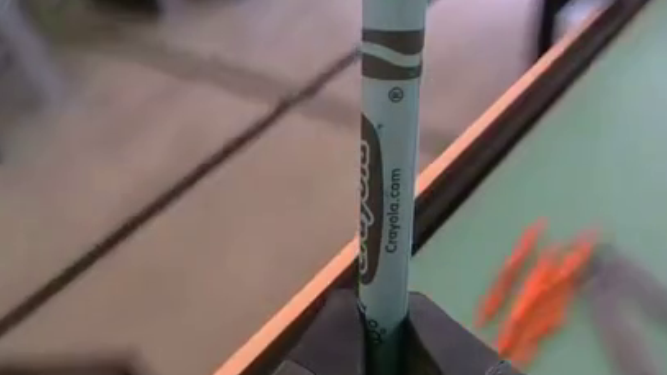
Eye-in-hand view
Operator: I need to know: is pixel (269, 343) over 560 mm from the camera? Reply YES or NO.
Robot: NO
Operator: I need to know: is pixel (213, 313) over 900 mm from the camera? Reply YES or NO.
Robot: YES
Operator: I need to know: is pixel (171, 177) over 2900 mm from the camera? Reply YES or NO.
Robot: NO
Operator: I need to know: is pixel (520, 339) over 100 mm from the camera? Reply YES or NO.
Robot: YES
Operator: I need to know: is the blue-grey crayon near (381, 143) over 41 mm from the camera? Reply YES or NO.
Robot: YES
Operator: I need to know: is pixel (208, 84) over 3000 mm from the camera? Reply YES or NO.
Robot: NO
